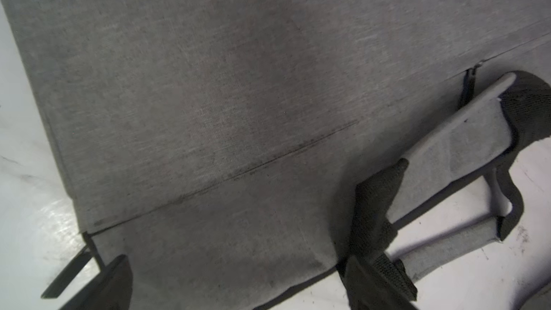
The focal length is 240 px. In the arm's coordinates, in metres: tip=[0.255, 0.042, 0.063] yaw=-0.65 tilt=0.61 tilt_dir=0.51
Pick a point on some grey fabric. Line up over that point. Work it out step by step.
Grey fabric: at (433, 254)
Going straight down, the gripper lands at: (231, 249)
Gap right in the image ≈ 0.161 m
Gap up in the image ≈ -0.027 m
Image right, in the arm's axes = (cos(yaw), sin(yaw)) = (cos(-0.65), sin(-0.65)) = (0.796, -0.605)
Image up, in the arm's axes = (-sin(yaw), cos(yaw)) = (0.605, 0.796)
Move = gap right * image right + gap up * image up = 0.161 * (0.796, -0.605) + (-0.027) * (0.605, 0.796) = (0.112, -0.119) m
Goal = tip + move = (0.255, 0.042) + (0.112, -0.119) = (0.367, -0.077) m
Length of the move = sqrt(0.112^2 + (-0.119)^2) = 0.163 m
Lined up to begin with (within 0.02 m)? 0.163 >= 0.02, so no
